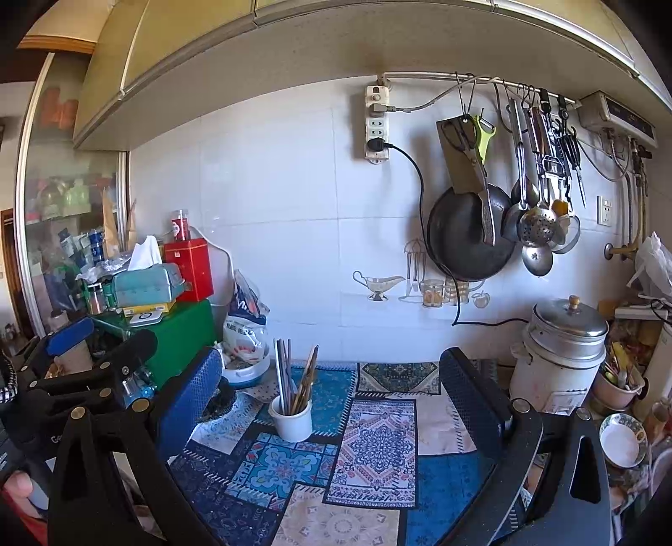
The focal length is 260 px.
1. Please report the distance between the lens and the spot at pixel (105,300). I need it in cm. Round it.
About 61 cm.
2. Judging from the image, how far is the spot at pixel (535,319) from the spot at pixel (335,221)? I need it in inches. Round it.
About 22 in.
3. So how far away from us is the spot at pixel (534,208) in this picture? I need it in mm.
About 418 mm.
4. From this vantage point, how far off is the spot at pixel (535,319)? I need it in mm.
About 452 mm.
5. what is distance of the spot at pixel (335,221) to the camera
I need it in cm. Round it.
About 64 cm.
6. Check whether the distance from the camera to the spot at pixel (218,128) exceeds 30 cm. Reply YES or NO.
YES.
